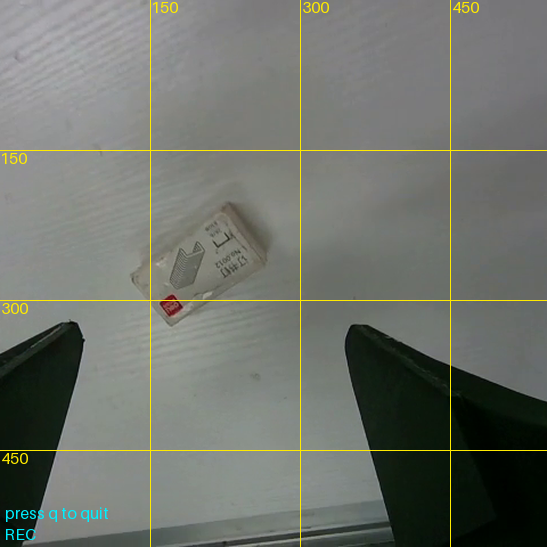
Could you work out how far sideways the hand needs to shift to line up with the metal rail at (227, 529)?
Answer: Right 1.0 cm
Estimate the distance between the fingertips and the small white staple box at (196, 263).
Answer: Roughly 5.0 cm
